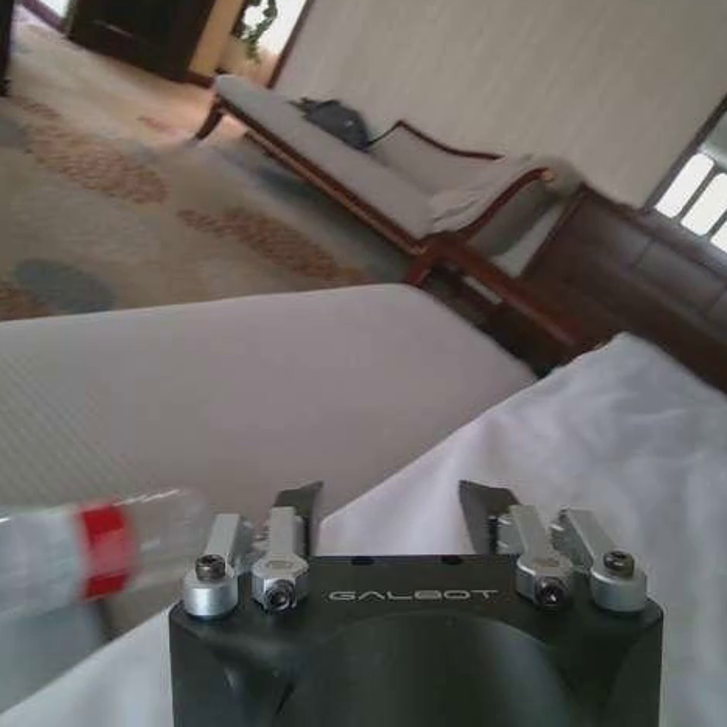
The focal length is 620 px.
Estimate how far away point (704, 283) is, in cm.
261.7
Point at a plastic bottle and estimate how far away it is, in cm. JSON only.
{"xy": [33, 563], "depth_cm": 35.2}
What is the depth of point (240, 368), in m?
0.763
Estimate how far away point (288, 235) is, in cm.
278.2
